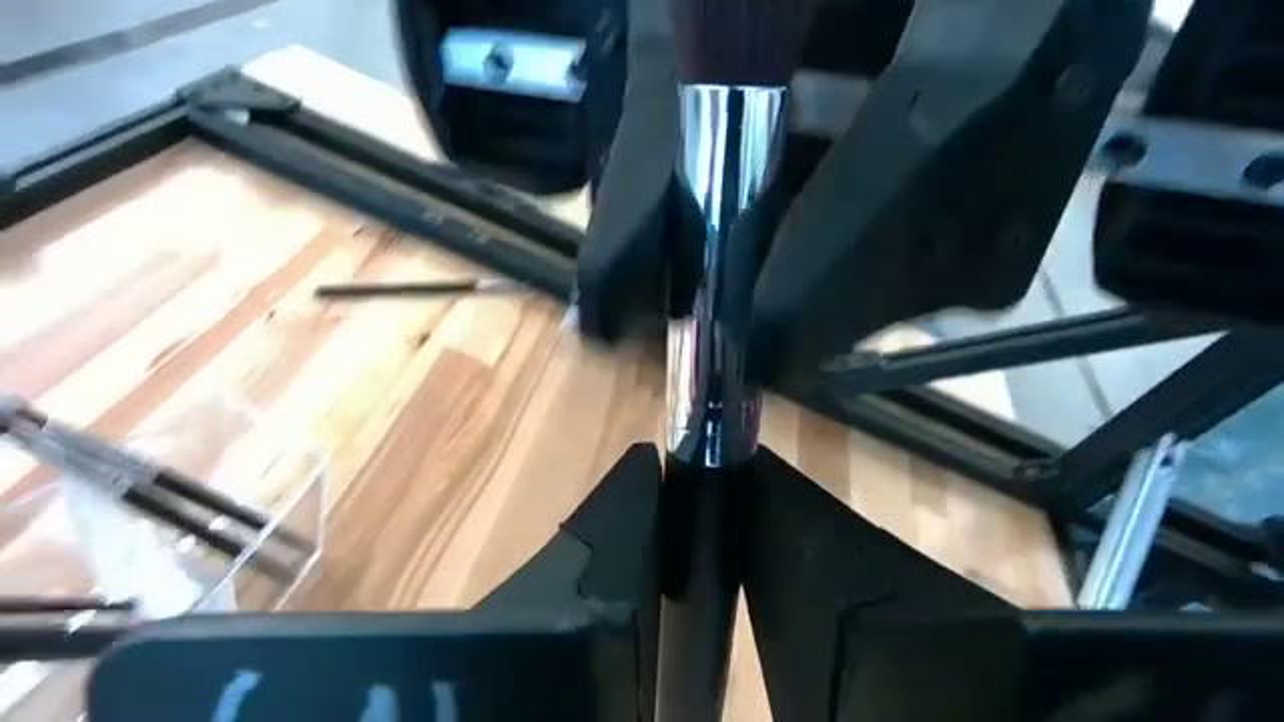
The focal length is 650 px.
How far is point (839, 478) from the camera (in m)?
0.470
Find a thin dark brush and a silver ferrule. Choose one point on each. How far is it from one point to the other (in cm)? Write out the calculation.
Thin dark brush: pixel (737, 37), depth: about 6.6 cm
Silver ferrule: pixel (733, 117), depth: about 6.8 cm
Difference across the image: about 0.7 cm
Depth difference = 6.8 - 6.6 = 0.2 cm
Distance = sqrt(difference across the image^2 + depth difference^2) = sqrt(0.7^2 + 0.2^2) = 0.7 cm
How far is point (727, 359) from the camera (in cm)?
7.9
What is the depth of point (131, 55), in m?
1.933
